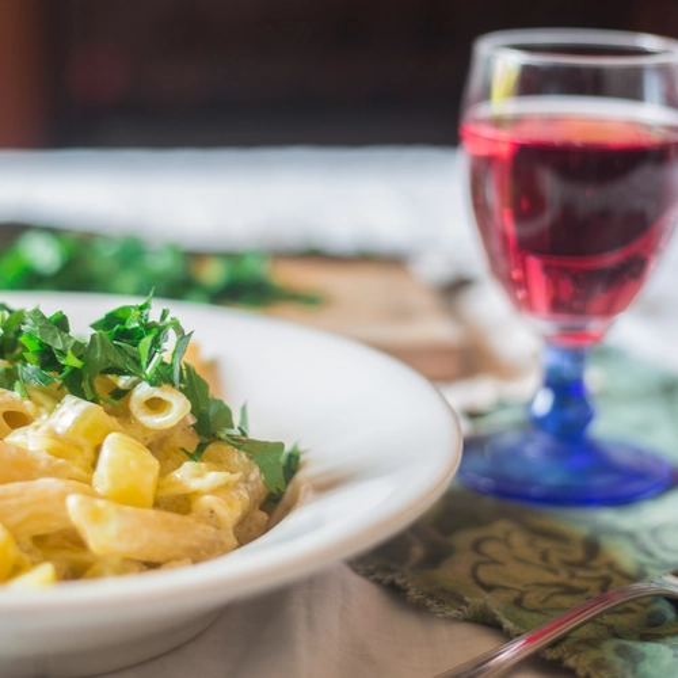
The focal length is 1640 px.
I need to know which is nearer the camera, the wooden cutting board @ [377, 311] or the blue glass stem @ [563, 395].
(1) the wooden cutting board
(2) the blue glass stem
=> 2
Distance, the blue glass stem @ [563, 395] to the wooden cutting board @ [377, 311]?
(1) 0.16 m
(2) 0.04 m
(3) 0.08 m
(4) 0.02 m
=> 1
How far is the point at [675, 441] to the point at [606, 243]?
(1) 0.09 m
(2) 0.16 m
=> 1
Checking: how far is the point at [115, 541] from the point at [220, 282]?
(1) 0.05 m
(2) 0.16 m
(3) 0.09 m
(4) 0.30 m
=> 4
Report the depth value at the point at [606, 243].
(1) 0.31 m
(2) 0.55 m
=> 2
